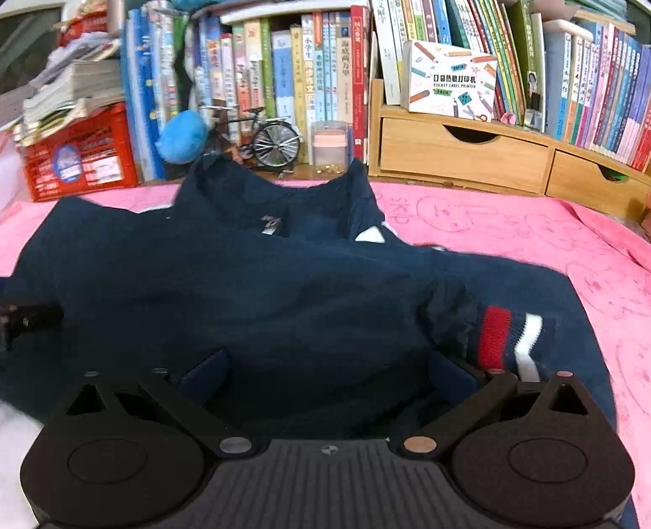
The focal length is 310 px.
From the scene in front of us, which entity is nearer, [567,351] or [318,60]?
[567,351]

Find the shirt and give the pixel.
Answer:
(247, 283)

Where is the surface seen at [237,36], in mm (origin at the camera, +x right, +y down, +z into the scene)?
(-120, -311, 336)

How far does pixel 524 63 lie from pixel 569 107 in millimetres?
90

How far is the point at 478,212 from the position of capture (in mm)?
305

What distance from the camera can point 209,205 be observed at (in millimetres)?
246

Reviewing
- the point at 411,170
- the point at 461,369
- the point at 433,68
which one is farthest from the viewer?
the point at 411,170

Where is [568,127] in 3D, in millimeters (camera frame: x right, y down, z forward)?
(331, -192, 305)

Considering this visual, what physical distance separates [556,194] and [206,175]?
0.427 meters

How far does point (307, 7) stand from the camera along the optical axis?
29.9 centimetres

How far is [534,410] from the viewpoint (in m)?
0.058

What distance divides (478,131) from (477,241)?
17.3 centimetres

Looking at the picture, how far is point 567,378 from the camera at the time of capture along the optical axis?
6.9 cm

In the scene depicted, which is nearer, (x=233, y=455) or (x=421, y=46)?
(x=233, y=455)

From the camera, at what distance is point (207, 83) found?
369mm

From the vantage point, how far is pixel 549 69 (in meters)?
0.287

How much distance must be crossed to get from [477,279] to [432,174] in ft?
0.829

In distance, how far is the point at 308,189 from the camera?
0.284 metres
